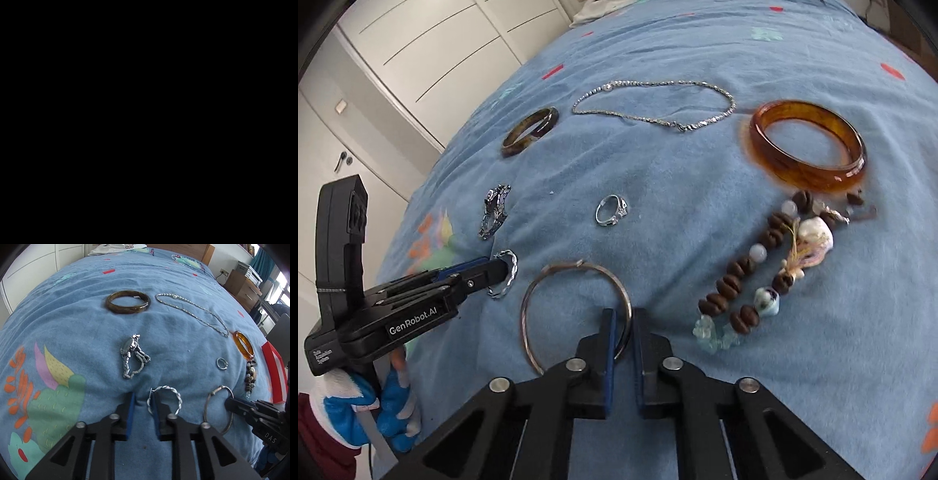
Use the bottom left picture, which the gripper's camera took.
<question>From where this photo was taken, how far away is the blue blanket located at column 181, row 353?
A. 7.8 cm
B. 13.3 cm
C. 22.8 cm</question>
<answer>B. 13.3 cm</answer>
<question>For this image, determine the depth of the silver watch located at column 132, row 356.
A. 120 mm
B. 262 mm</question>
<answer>A. 120 mm</answer>
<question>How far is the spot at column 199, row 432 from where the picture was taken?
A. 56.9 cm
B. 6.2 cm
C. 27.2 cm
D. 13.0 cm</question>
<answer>B. 6.2 cm</answer>
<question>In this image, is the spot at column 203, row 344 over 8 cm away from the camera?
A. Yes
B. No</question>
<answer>A. Yes</answer>
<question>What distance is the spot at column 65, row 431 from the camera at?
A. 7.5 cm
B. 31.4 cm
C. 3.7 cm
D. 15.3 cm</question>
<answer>A. 7.5 cm</answer>
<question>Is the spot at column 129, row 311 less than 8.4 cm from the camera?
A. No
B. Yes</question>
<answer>A. No</answer>
